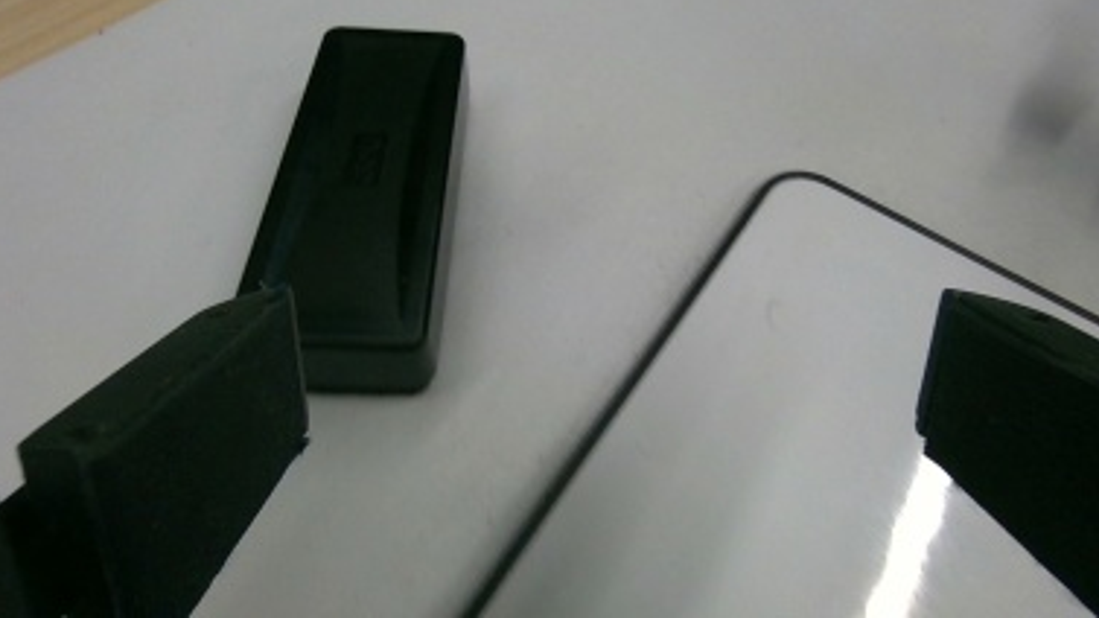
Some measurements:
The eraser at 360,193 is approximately 49 mm in width.
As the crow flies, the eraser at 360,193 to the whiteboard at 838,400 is 148 mm.
